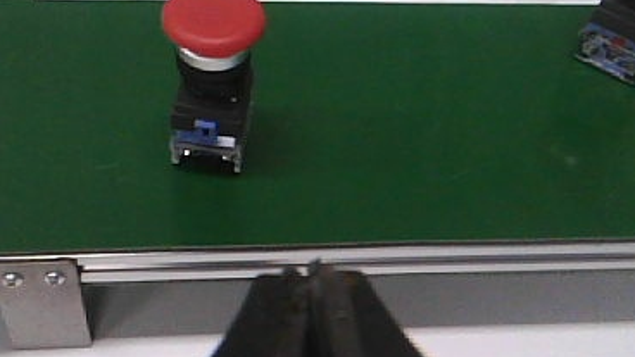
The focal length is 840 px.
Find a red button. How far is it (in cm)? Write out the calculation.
Location: (211, 18)
Edges: (163, 20), (264, 20)
Size in the image = 264 - 163 = 101 px
True size ≈ 3.7 cm
Depth = focal length * true size / size in the image = 840 * 3.7 / 101 = 30.8 cm
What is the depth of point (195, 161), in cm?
35.6
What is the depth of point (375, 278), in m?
0.409
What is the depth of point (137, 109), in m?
0.374
